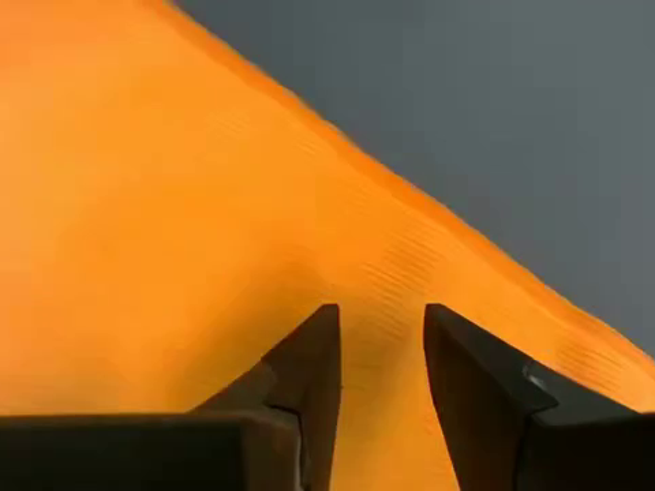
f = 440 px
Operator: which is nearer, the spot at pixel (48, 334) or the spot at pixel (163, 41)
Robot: The spot at pixel (48, 334), it seems.
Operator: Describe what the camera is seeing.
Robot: A bright orange piece of what looks like cloth fills much of the view, with its edge running diagonally across a plain grey surface. The two dark fingers of a gripper reach in from the bottom of the picture.
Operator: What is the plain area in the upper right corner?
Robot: A grey surface
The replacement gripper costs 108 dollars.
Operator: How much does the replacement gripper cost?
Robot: 108 dollars
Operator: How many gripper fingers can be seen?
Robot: There are two gripper fingers.
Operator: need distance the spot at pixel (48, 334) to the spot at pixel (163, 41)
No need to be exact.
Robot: Somewhere around 3 inches.
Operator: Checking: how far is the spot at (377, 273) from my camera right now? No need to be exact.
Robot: It's 5 inches away.
